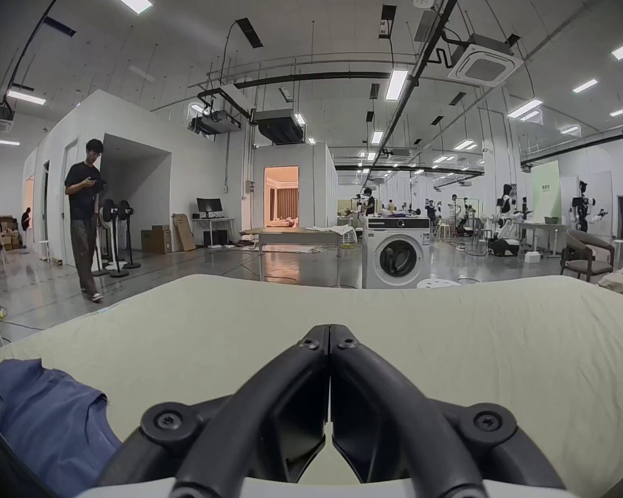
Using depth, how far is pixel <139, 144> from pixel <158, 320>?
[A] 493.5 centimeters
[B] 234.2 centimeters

[A] 493.5 centimeters

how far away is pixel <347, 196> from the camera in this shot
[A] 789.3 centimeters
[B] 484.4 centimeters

[A] 789.3 centimeters

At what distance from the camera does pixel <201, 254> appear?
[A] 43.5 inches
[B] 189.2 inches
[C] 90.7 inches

[B] 189.2 inches

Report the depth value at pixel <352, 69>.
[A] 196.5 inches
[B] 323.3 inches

[A] 196.5 inches

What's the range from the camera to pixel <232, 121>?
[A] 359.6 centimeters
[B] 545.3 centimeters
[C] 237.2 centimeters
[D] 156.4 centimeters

[B] 545.3 centimeters

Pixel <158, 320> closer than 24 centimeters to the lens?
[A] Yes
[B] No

[B] No

